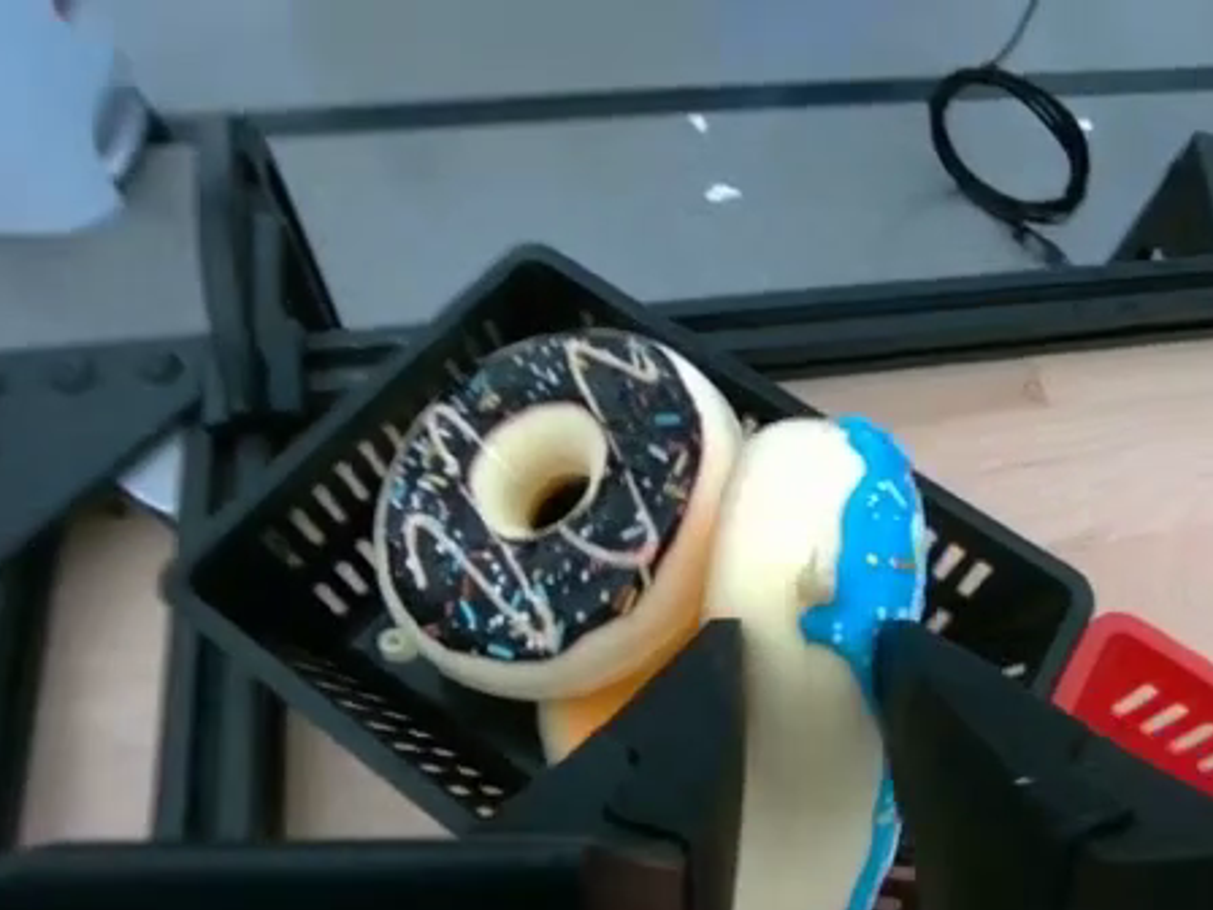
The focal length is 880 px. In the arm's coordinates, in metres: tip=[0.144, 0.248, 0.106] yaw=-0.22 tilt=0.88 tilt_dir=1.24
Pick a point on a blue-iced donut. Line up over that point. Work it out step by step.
Blue-iced donut: at (832, 651)
Spot straight below the gripper: (804, 657)
Error right in the picture ~ 0.003 m
Error up in the picture ~ 0.001 m
Picture right, in the arm's axes = (cos(yaw), sin(yaw)) = (cos(-0.22), sin(-0.22)) = (0.976, -0.218)
Picture up, in the arm's axes = (-sin(yaw), cos(yaw)) = (0.218, 0.976)
Move = error right * picture right + error up * picture up = 0.003 * (0.976, -0.218) + 0.001 * (0.218, 0.976) = (0.003, 0.000) m
Goal = tip + move = (0.144, 0.248) + (0.003, 0.000) = (0.147, 0.248) m
Length of the move = sqrt(0.003**2 + 0.000**2) = 0.003 m
Already lined up (within 0.02 m)? 0.003 < 0.02, so yes
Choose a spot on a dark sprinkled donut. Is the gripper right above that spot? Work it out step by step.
Dark sprinkled donut: at (540, 515)
Spot straight below the gripper: (804, 657)
Error right in the picture ~ -0.043 m
Error up in the picture ~ 0.053 m
Picture right, in the arm's axes = (cos(yaw), sin(yaw)) = (cos(-0.22), sin(-0.22)) = (0.976, -0.218)
Picture up, in the arm's axes = (-sin(yaw), cos(yaw)) = (0.218, 0.976)
Move = error right * picture right + error up * picture up = -0.043 * (0.976, -0.218) + 0.053 * (0.218, 0.976) = (-0.030, 0.061) m
Goal = tip + move = (0.144, 0.248) + (-0.030, 0.061) = (0.114, 0.309) m
Length of the move = sqrt((-0.030)**2 + 0.061**2) = 0.068 m
Lined up (within 0.02 m)? 0.068 >= 0.02, so no
